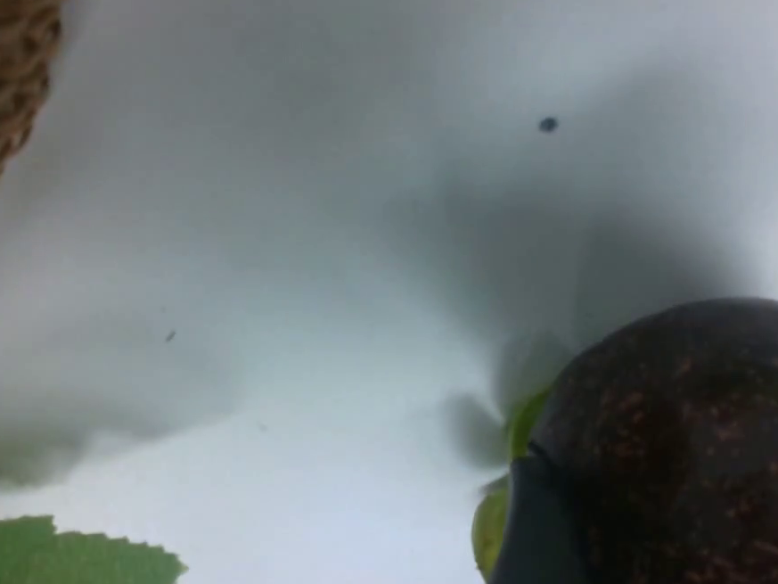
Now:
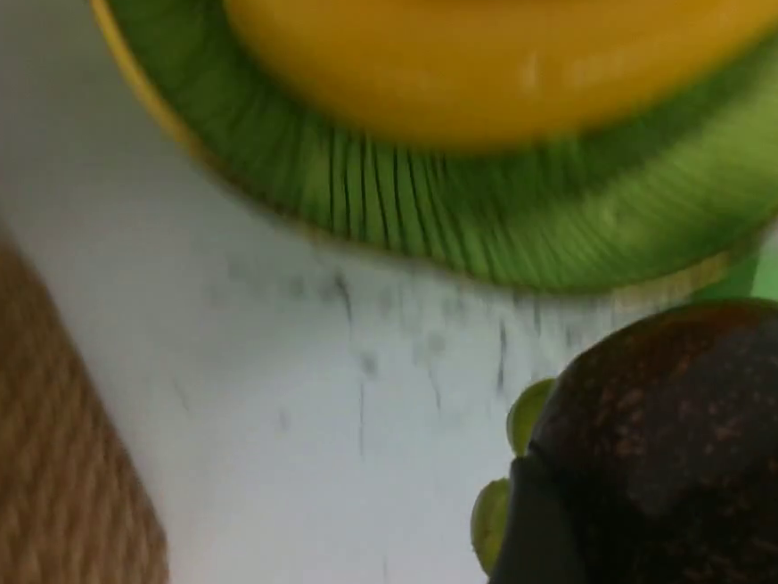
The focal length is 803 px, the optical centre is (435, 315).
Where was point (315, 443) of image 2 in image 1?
out of view
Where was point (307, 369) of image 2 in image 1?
out of view
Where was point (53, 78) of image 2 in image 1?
out of view
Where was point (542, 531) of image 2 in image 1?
on the gripper
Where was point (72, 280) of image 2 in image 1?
out of view
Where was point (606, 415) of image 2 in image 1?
on the gripper
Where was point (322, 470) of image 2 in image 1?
out of view
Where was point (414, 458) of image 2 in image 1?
out of view
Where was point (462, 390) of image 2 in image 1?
out of view
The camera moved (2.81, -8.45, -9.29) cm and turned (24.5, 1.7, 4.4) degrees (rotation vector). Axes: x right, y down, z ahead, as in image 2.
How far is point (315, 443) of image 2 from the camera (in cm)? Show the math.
Match in image 1: out of view, so can't triangulate
Depth ≈ 22.6 cm
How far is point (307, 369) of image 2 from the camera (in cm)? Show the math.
Match in image 1: out of view, so can't triangulate
Depth ≈ 22.7 cm
